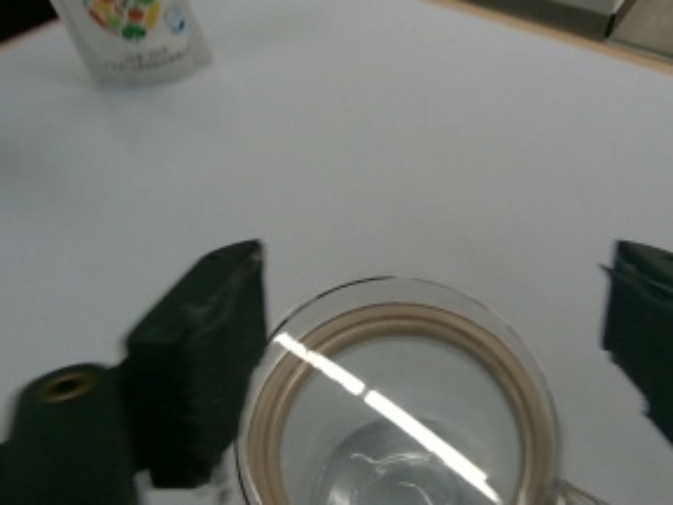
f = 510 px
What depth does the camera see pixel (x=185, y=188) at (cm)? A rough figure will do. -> 33 cm.
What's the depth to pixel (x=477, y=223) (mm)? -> 284 mm.
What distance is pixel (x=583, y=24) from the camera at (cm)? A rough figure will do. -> 152 cm.
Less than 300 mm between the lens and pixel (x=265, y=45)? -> No.
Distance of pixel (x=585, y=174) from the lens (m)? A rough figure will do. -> 0.30 m.
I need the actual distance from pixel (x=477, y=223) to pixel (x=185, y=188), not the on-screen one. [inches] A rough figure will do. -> 7 in.
